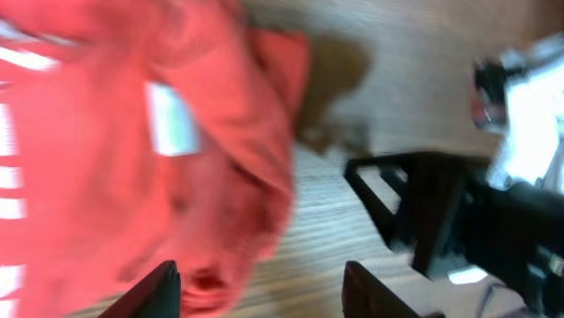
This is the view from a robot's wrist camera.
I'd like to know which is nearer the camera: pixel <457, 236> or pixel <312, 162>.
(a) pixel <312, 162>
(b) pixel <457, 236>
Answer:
b
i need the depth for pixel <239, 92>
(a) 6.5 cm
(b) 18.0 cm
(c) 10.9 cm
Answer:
b
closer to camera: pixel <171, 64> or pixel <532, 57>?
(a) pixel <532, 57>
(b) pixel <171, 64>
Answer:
b
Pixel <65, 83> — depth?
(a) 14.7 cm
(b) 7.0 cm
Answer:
a
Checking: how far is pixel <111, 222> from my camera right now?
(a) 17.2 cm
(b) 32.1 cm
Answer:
a
